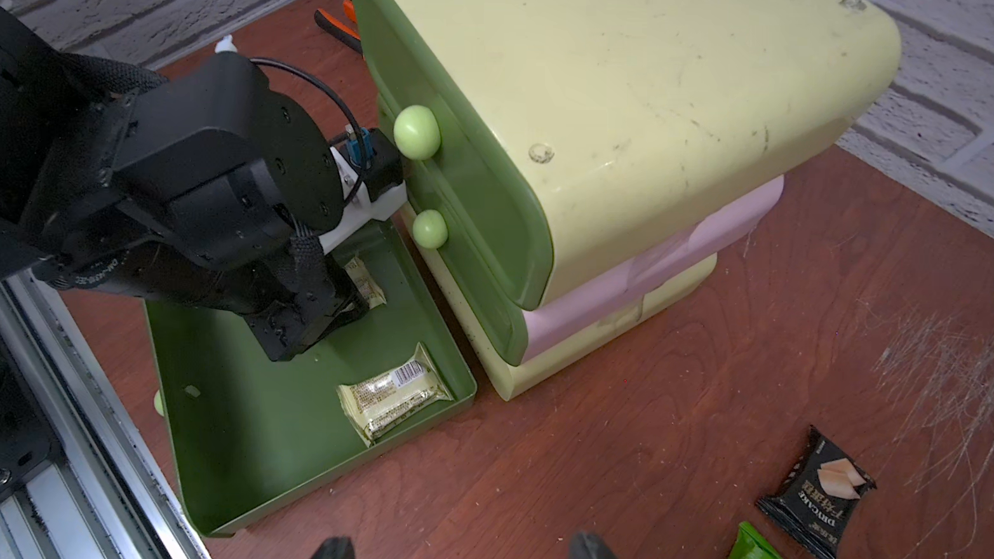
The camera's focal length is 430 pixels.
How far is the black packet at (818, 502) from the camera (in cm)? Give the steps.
Real span ≈ 7.5 cm
Opposite edges: (793, 537), (850, 459)
Apparent span = √((850 - 793)² + (537 - 459)²) = 97 px
Depth = focal length × real span / apparent span = 430 × 7.5 / 97 = 33.2 cm
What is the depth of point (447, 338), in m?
0.334
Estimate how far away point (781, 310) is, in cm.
39.4
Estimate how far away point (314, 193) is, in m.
0.186
